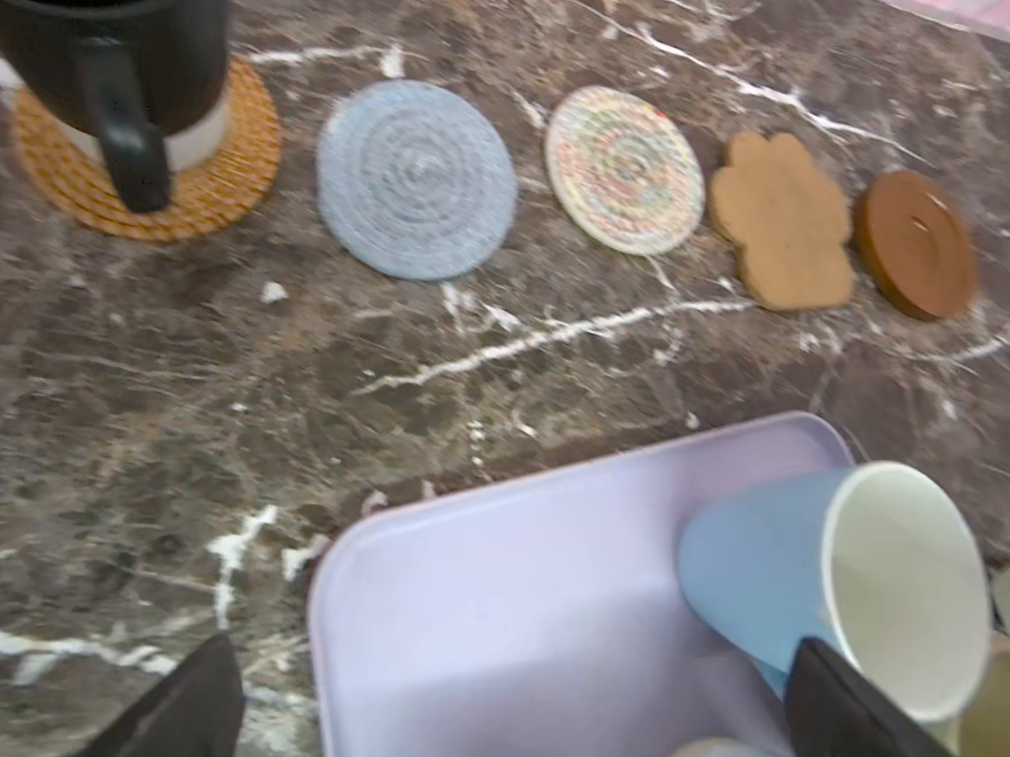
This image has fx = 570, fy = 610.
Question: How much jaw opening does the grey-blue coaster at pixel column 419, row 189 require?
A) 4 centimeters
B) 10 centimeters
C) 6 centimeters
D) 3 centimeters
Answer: B) 10 centimeters

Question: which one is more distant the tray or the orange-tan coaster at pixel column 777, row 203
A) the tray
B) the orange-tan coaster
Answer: B) the orange-tan coaster

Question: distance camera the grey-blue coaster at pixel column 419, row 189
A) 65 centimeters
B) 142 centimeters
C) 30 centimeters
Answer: C) 30 centimeters

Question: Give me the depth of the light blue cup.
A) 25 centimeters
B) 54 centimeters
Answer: A) 25 centimeters

